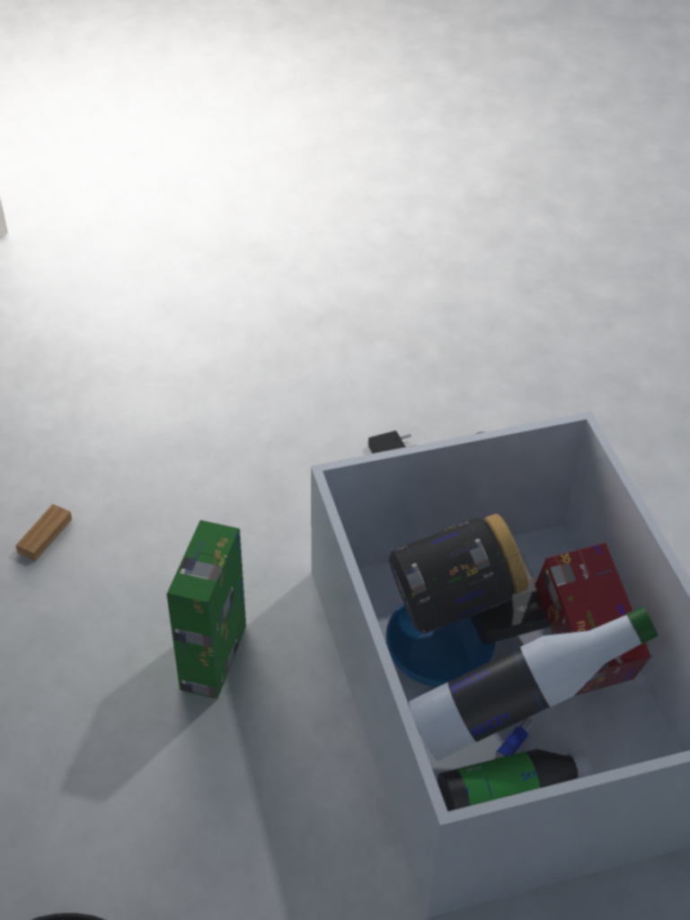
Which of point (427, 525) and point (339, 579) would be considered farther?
point (427, 525)

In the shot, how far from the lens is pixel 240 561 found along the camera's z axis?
1.27 meters

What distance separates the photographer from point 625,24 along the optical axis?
2.24 m

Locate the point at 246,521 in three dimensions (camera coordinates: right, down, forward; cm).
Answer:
(-11.0, 6.9, 145.3)

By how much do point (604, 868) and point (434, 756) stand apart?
0.18 metres

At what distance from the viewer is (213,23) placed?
222.2 centimetres

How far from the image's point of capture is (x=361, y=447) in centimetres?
153.4

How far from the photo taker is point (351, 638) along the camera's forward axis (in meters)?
1.24

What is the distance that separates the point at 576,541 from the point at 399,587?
0.830ft

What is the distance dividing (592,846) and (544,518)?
0.41 m

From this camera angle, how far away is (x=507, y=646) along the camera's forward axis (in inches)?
52.68

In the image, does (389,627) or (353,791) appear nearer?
(353,791)

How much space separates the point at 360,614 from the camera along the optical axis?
1.17 m

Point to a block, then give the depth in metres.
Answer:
[43,532], 1.419 metres

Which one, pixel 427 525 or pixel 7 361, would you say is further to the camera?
pixel 7 361

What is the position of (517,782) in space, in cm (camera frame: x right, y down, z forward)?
(15.6, 29.2, 117.5)

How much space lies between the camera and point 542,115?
2039 mm

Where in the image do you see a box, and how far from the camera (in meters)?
(207, 608), 1.182 meters

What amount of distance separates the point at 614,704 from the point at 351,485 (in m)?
0.34
